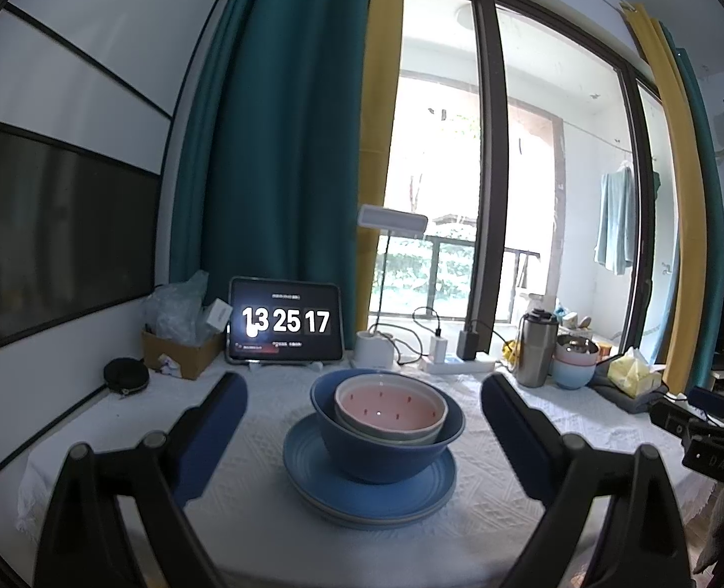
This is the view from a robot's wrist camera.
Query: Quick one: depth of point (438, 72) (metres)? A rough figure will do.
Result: about 1.80 m
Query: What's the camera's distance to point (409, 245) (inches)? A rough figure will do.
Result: about 90 in
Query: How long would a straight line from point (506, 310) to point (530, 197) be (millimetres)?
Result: about 982 mm
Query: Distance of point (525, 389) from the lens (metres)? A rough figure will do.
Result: about 0.58 m
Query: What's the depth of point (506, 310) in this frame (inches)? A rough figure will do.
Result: about 96 in
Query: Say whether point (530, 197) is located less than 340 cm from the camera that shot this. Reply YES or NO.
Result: YES
